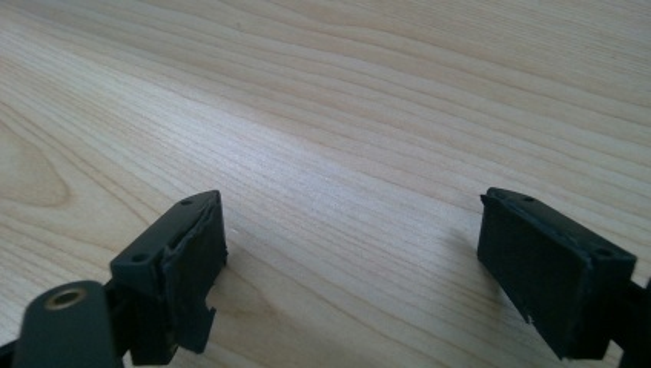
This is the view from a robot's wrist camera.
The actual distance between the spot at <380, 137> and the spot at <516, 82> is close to 6.8 centimeters.
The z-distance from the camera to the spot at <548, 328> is 6.9 centimeters.
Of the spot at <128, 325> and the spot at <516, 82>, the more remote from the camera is the spot at <516, 82>.
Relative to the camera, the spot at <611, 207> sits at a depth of 11.8 centimeters.
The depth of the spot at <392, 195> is 12.0 centimeters.
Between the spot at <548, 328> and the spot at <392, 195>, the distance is 6.1 centimeters.
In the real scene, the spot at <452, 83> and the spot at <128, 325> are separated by 14.1 centimeters, point to point.
